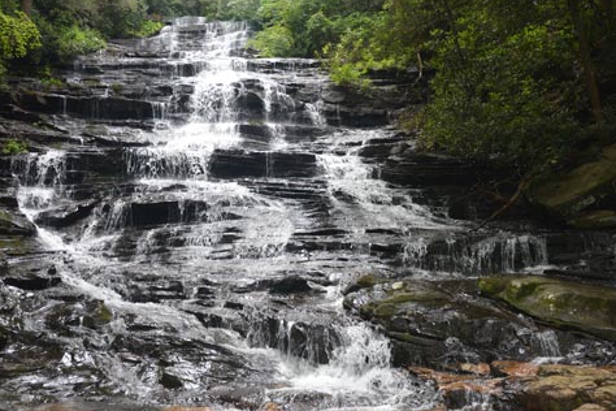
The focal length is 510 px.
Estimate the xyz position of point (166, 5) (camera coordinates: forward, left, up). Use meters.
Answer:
(36.65, 10.02, 14.12)

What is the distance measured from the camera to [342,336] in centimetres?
807

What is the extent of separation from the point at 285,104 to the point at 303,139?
234 cm

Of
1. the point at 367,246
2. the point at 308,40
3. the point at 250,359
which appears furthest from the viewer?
the point at 308,40

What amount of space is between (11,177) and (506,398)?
14.2 metres

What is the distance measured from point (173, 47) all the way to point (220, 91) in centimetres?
972

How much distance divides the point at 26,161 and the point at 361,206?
9995 mm

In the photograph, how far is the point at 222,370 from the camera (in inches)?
290

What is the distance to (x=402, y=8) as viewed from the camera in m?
14.1

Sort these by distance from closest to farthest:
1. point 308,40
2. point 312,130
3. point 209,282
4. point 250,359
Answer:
1. point 250,359
2. point 209,282
3. point 312,130
4. point 308,40

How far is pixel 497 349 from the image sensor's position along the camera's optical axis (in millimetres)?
7713

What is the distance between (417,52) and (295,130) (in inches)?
201

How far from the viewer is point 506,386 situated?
20.9 feet

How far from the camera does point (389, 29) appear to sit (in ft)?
45.5

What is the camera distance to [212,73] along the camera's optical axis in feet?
74.9

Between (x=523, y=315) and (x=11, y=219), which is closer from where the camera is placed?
(x=523, y=315)

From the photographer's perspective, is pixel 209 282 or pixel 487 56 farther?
pixel 487 56

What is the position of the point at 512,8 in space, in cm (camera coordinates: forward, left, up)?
(1236, -473, 456)

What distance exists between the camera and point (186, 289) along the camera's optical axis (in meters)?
9.94

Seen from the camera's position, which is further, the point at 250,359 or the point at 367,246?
the point at 367,246

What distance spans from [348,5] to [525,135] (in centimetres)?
1631

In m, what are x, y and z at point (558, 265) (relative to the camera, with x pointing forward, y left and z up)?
(10.90, -5.19, -1.26)

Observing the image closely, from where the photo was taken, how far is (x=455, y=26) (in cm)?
1293
